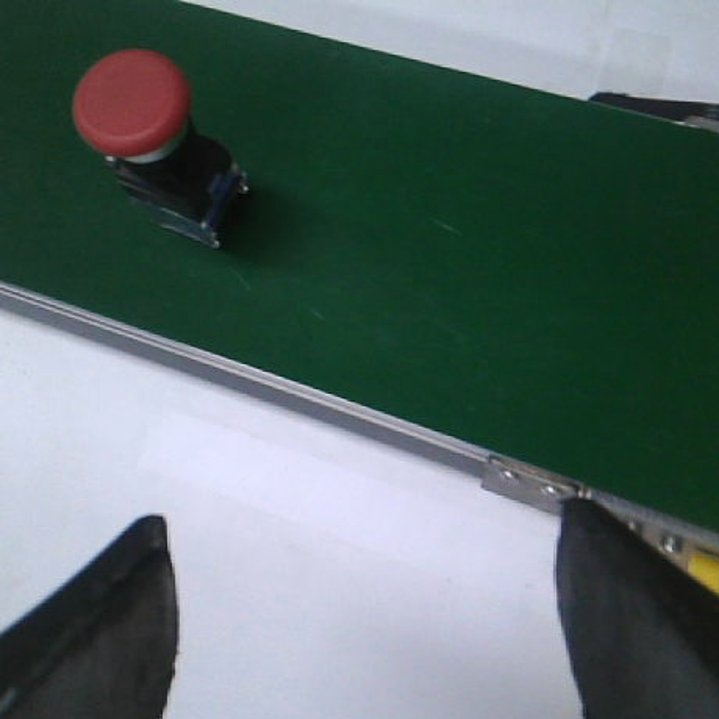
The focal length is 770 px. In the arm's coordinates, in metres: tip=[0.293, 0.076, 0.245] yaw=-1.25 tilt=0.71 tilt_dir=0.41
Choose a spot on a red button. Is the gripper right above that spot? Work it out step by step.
Red button: at (132, 97)
Where the gripper would land: (418, 612)
Gap right in the image ~ -0.076 m
Gap up in the image ~ 0.146 m
Image right, in the arm's axes = (cos(yaw), sin(yaw)) = (cos(-1.25), sin(-1.25)) = (0.315, -0.949)
Image up, in the arm's axes = (-sin(yaw), cos(yaw)) = (0.949, 0.315)
Move = gap right * image right + gap up * image up = -0.076 * (0.315, -0.949) + 0.146 * (0.949, 0.315) = (0.115, 0.118) m
Goal = tip + move = (0.293, 0.076) + (0.115, 0.118) = (0.408, 0.194) m
Distance to move = sqrt(0.115**2 + 0.118**2) = 0.165 m
Lined up (within 0.02 m)? 0.165 >= 0.02, so no
